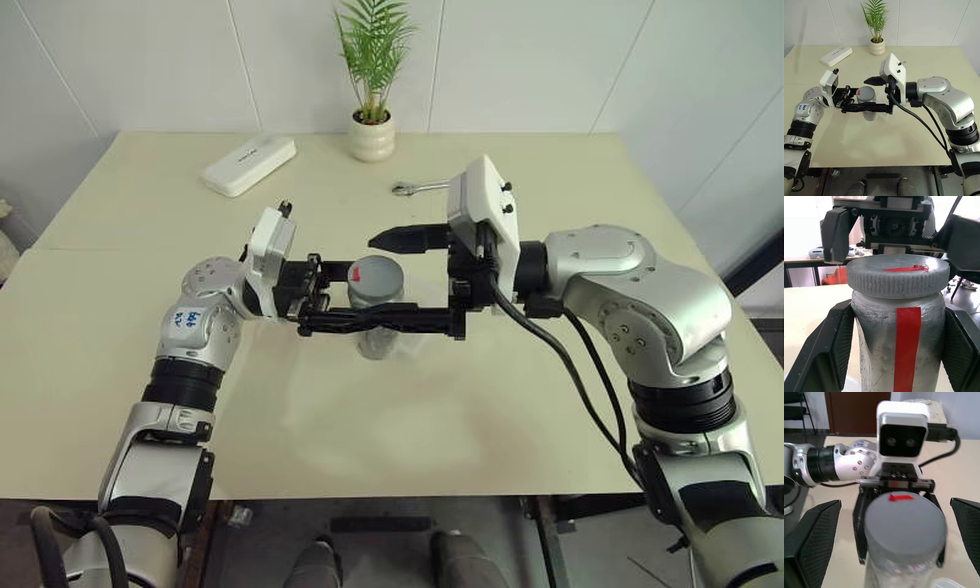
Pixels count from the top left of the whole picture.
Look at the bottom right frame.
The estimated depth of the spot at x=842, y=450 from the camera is 24 centimetres.
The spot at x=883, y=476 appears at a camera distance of 15 centimetres.
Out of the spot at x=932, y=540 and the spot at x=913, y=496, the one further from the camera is the spot at x=913, y=496.
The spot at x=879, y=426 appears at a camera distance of 13 centimetres.
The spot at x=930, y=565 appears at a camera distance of 9 centimetres.
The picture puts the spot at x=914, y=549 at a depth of 8 centimetres.
